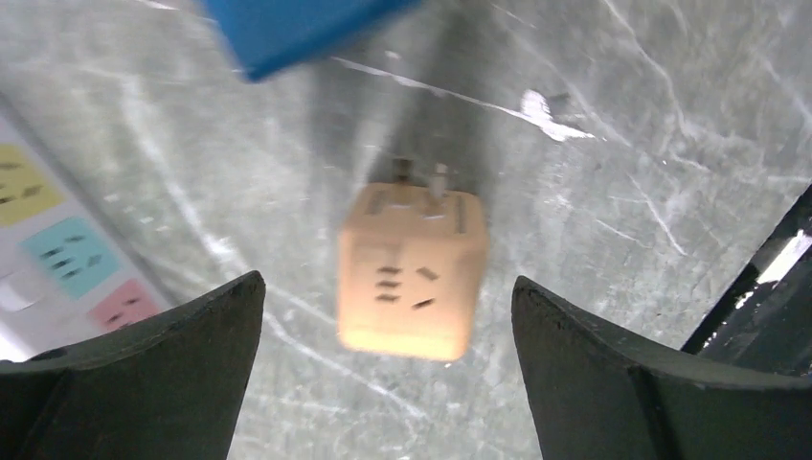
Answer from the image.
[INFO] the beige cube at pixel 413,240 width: 2.1 in.
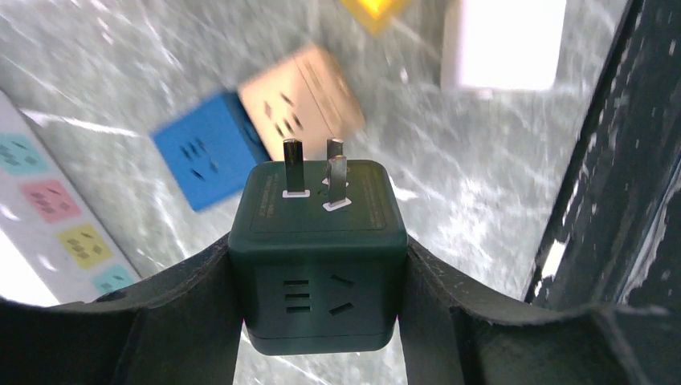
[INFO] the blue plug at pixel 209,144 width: 2.3 in.
